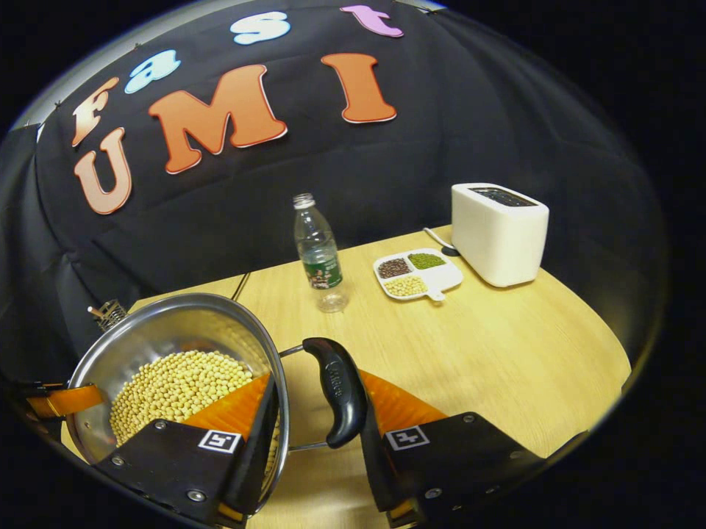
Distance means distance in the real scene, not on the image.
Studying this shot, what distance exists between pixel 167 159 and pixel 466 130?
3.029ft

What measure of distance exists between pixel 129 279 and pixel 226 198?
1.825 feet

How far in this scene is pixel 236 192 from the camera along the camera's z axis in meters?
0.547

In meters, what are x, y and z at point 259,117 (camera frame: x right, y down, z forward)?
(-0.217, -0.439, 0.461)

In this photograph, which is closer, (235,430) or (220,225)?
(235,430)

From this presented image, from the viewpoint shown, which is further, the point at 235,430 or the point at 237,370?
the point at 237,370

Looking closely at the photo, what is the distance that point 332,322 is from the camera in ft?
1.282

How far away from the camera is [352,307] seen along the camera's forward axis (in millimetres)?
419

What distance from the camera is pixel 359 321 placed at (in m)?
0.384

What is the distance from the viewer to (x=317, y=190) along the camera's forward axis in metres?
0.606

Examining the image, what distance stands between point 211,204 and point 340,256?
394 millimetres

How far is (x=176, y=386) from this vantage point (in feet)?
0.502

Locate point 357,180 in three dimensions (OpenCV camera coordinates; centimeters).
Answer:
(2.1, -26.5, 61.9)

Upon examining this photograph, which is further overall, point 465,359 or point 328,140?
point 328,140

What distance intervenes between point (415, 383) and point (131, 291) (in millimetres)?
995

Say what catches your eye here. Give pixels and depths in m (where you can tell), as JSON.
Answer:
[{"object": "pot", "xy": [168, 331], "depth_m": 0.189}, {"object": "water bottle", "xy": [319, 253]}, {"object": "white toaster", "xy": [499, 232], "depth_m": 0.334}, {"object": "wooden table", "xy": [499, 353], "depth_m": 0.268}]

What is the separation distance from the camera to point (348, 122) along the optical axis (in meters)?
0.531

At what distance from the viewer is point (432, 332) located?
1.100ft
